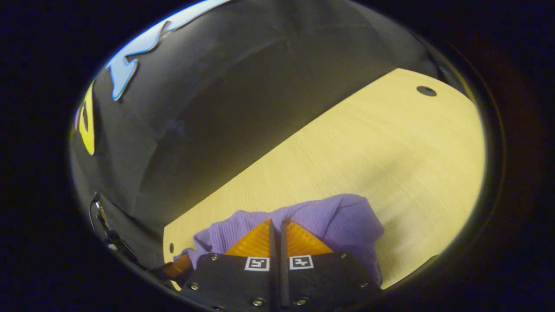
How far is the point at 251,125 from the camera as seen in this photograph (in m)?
0.268

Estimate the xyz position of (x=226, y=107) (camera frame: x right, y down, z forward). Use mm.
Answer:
(-97, -111, 228)

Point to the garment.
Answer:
[329, 216]

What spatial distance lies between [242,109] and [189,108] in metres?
0.107

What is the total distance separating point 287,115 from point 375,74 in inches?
11.90

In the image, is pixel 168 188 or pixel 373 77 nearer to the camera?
pixel 373 77

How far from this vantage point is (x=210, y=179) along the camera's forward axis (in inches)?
13.22

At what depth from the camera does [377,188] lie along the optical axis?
5.18 inches

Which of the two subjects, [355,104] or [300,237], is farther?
[355,104]

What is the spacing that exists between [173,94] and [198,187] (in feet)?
0.943

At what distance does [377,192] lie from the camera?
5.10 inches

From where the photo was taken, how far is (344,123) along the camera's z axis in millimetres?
241

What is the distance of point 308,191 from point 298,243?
0.357 feet

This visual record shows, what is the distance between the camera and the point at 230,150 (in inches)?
11.69

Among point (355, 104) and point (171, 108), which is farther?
point (355, 104)

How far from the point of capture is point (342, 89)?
0.837ft

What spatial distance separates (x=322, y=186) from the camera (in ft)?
0.609

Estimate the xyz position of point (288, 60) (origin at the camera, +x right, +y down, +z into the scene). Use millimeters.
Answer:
(20, -207, 191)
